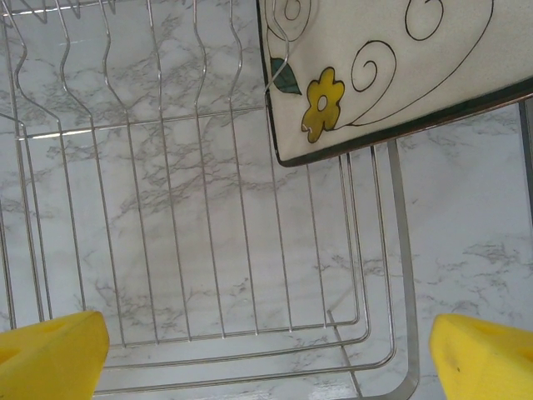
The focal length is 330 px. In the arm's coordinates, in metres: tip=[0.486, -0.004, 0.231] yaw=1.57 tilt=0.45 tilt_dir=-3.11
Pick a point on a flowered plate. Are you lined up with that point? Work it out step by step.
Flowered plate: at (367, 72)
Spot straight below the gripper: (272, 246)
Error right in the image: about 0.053 m
Error up in the image: about 0.110 m
Image right, in the arm's axes = (cos(yaw), sin(yaw)) = (cos(1.57), sin(1.57)) = (0.001, 1.000)
Image up, in the arm's axes = (-sin(yaw), cos(yaw)) = (-1.000, 0.001)
Move = error right * image right + error up * image up = 0.053 * (0.001, 1.000) + 0.110 * (-1.000, 0.001) = (-0.110, 0.053) m
Goal = tip + move = (0.486, -0.004) + (-0.110, 0.053) = (0.376, 0.049) m
Distance to move = sqrt((-0.110)^2 + 0.053^2) = 0.122 m
Lined up (within 0.02 m)? 0.122 >= 0.02, so no
